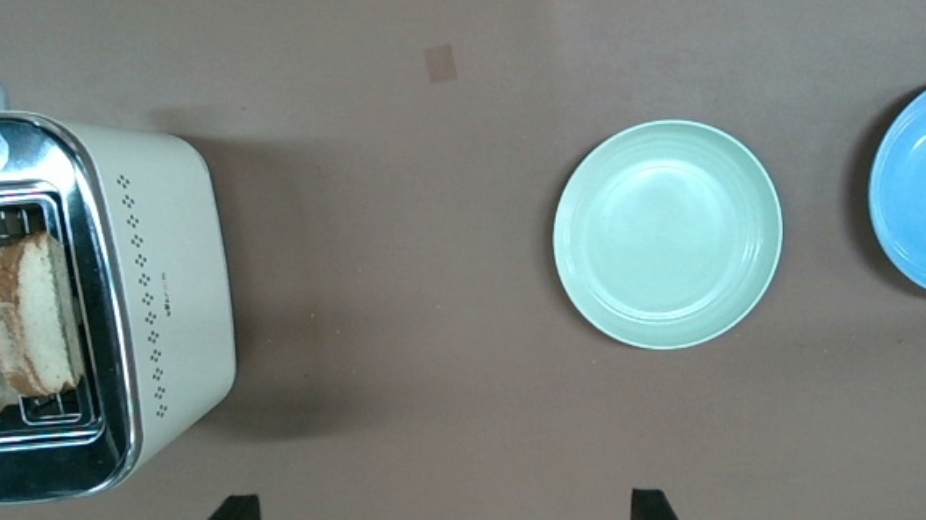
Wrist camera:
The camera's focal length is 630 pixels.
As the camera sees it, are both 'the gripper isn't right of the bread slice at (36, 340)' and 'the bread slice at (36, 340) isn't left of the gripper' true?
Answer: No.
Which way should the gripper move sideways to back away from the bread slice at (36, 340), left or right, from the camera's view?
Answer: Right.
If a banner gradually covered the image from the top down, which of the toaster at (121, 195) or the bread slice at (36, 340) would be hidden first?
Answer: The toaster.
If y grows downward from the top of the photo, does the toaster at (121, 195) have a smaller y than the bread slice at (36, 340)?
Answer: Yes.
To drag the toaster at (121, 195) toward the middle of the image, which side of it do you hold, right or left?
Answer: Right.
